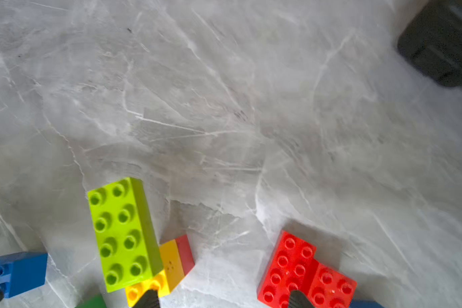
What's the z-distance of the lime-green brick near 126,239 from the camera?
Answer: Somewhere near 145mm.
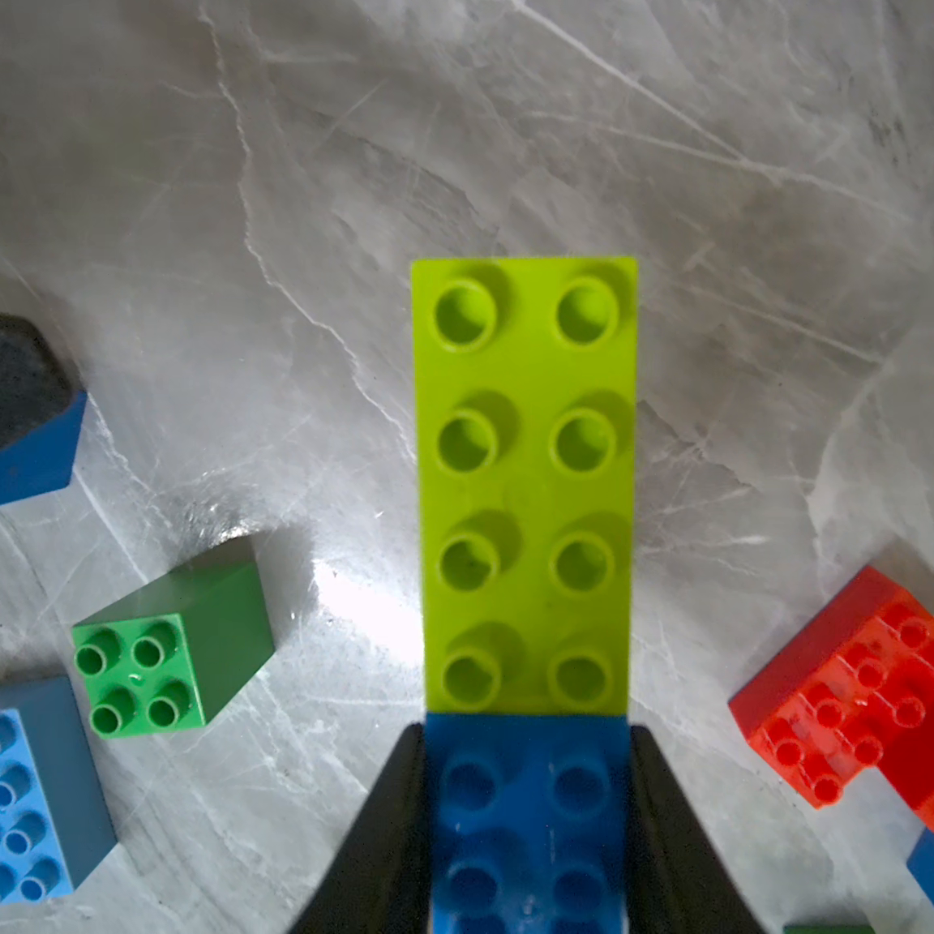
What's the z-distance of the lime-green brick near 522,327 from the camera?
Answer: Somewhere near 76mm.
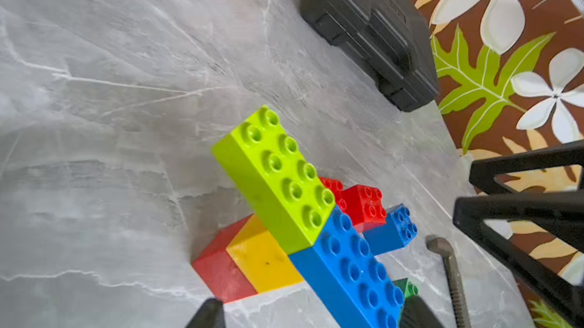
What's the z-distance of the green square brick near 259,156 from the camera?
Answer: Somewhere near 166mm.
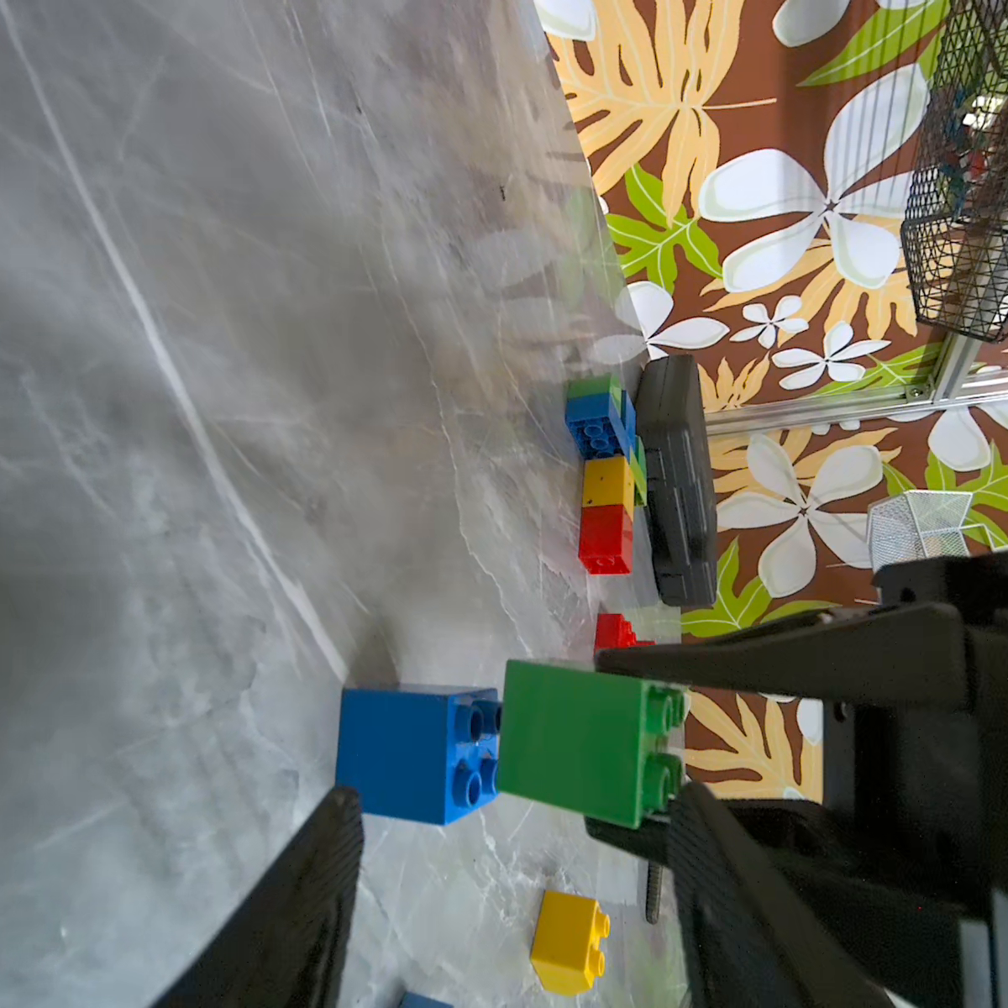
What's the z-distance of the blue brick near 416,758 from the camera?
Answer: Somewhere near 159mm.
